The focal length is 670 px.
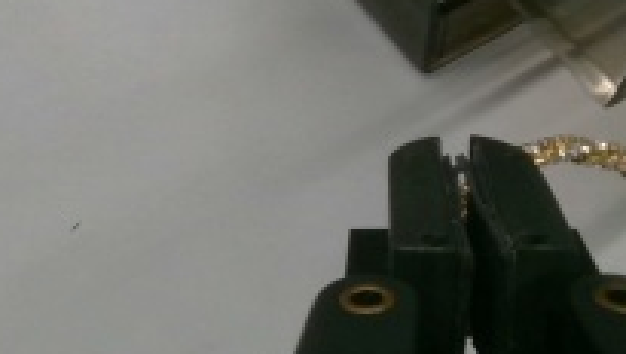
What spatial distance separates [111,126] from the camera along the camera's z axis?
0.259 meters

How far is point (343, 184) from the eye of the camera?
24.3 cm

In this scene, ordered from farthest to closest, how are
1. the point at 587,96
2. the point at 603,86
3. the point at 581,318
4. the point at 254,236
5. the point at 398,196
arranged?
1. the point at 587,96
2. the point at 254,236
3. the point at 603,86
4. the point at 398,196
5. the point at 581,318

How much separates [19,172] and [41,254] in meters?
0.035

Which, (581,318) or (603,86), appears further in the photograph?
(603,86)

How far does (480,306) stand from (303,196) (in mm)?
156

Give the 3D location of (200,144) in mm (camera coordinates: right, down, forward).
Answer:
(-41, -12, 253)

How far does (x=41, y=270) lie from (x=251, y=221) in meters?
0.071

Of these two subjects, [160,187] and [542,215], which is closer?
[542,215]

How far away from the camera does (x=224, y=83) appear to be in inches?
10.52

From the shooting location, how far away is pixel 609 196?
23.4 centimetres

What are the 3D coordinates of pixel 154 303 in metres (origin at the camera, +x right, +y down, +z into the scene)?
(-0.051, 0.041, 0.226)

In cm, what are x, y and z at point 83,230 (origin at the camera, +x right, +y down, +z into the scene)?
(-7.8, 1.8, 23.9)

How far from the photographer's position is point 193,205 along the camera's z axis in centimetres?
24.2

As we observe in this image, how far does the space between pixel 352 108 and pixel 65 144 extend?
10.8 centimetres

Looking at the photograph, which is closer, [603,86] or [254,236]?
[603,86]

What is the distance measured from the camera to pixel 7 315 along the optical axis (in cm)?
22.6

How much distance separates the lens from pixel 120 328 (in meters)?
0.222

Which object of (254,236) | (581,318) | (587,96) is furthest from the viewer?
(587,96)

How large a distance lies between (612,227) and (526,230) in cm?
17.0

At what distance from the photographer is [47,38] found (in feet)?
0.928

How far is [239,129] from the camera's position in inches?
10.09
